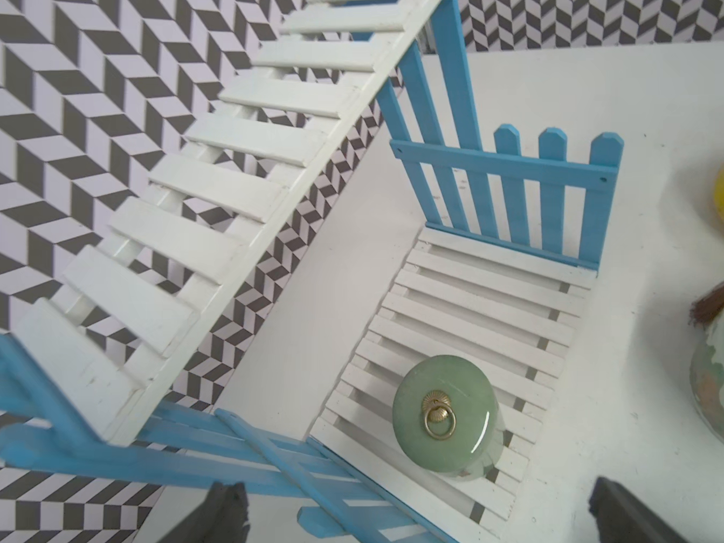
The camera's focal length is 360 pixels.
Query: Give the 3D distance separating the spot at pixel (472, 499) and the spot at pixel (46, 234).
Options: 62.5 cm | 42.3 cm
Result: 42.3 cm
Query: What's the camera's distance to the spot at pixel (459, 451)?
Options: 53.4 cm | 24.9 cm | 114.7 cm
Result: 24.9 cm
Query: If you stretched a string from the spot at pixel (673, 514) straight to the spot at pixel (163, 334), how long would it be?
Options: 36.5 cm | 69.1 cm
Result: 36.5 cm
